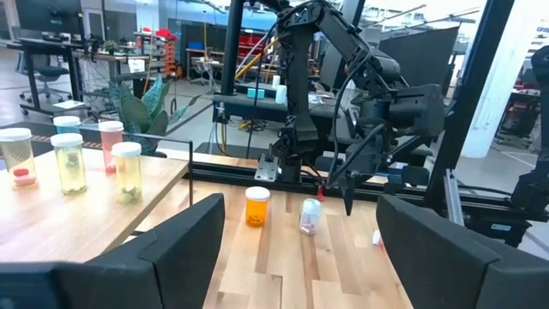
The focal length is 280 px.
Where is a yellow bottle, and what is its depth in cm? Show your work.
Position in the image: (126, 149)
Endpoints: (126, 142), (127, 203)
Size in the image = sqrt((127 - 126)^2 + (203 - 142)^2) = 61 px
Actual size: about 6.6 cm
Depth = focal length * actual size / size in the image = 280 * 6.6 / 61 = 30.3 cm
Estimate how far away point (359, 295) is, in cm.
39.5
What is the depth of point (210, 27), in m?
4.465
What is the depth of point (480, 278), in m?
0.059
